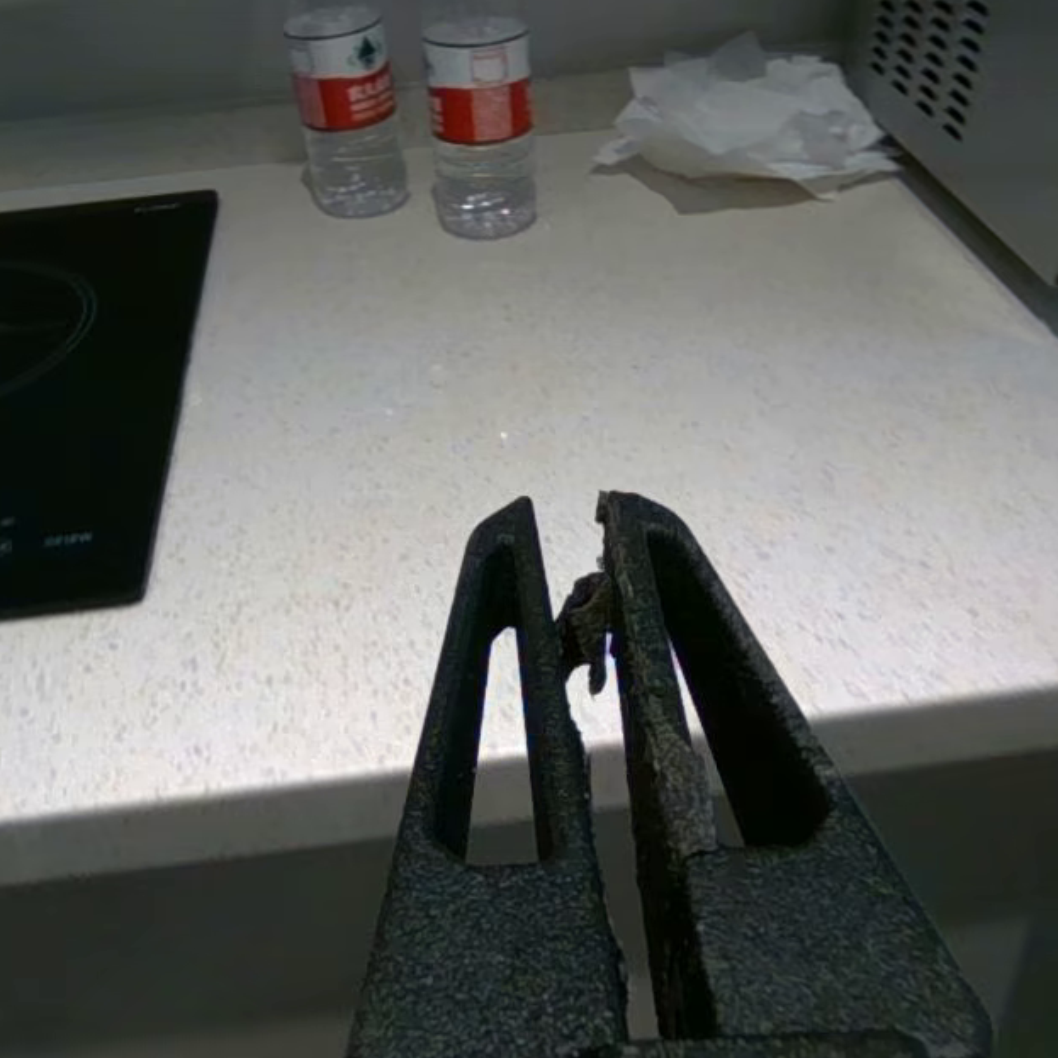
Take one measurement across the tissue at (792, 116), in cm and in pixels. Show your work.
Real size ≈ 17.1 cm
Opposite edges: (634, 92), (880, 130)
Size in pixels = sqrt((880 - 634)^2 + (130 - 92)^2) = 249 px
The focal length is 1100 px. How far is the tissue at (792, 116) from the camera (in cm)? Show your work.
Depth = focal length * real size / size in pixels = 1100 * 17.1 / 249 = 75.5 cm
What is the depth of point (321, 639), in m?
0.437
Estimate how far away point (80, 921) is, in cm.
44.8
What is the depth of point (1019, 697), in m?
0.402
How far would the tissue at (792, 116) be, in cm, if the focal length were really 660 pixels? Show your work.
Depth = focal length * real size / size in pixels = 660 * 17.1 / 249 = 45.3 cm
